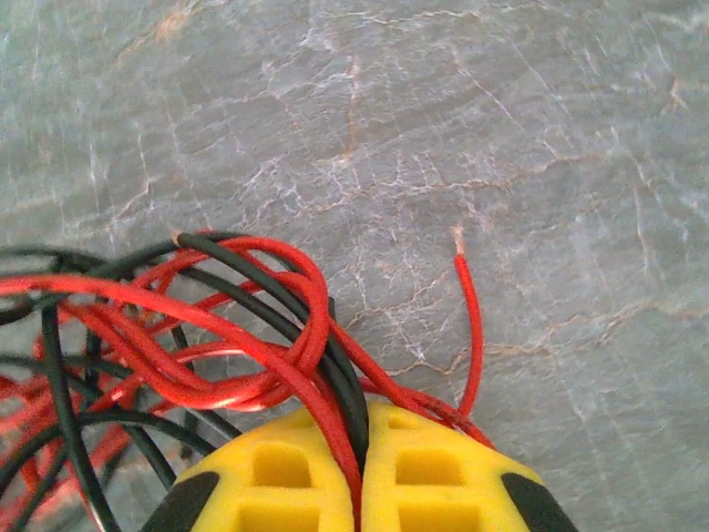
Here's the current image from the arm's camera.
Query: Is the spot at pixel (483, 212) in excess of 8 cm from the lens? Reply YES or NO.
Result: YES
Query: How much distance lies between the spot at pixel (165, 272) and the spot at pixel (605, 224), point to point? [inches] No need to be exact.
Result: 5 in
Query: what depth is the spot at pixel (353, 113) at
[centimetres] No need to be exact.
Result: 16 cm
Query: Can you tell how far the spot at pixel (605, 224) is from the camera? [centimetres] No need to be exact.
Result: 13 cm
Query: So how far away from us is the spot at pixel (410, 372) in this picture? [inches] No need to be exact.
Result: 5 in
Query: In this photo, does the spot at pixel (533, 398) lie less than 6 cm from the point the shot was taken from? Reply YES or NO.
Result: NO
